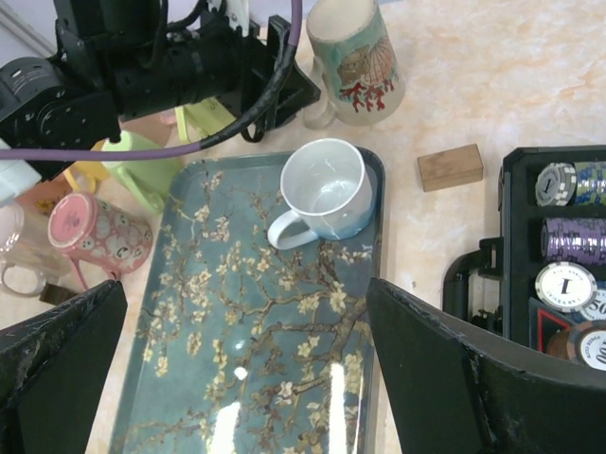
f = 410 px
Question: How much do the fingers need to go left or right to get in line with the mug located at column 354, row 66?
A) 11 cm to the right
B) 11 cm to the left
Answer: A) 11 cm to the right

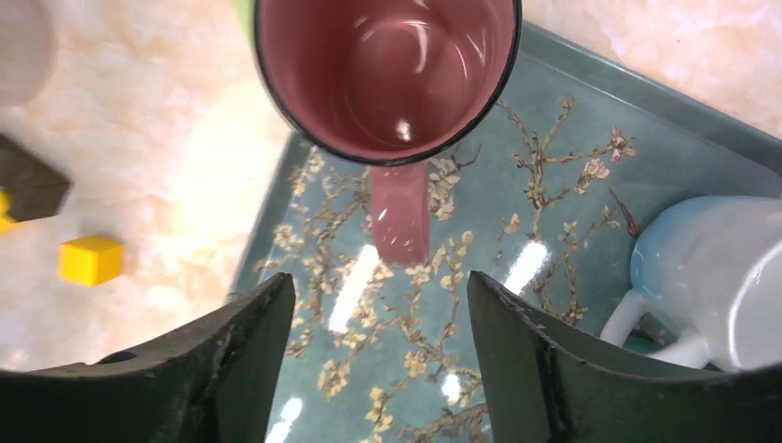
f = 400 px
Question: How much do the fingers need to go left or right to get in line with the yellow cube located at column 90, row 254?
A) 19 cm to the left
B) 19 cm to the right
Answer: A) 19 cm to the left

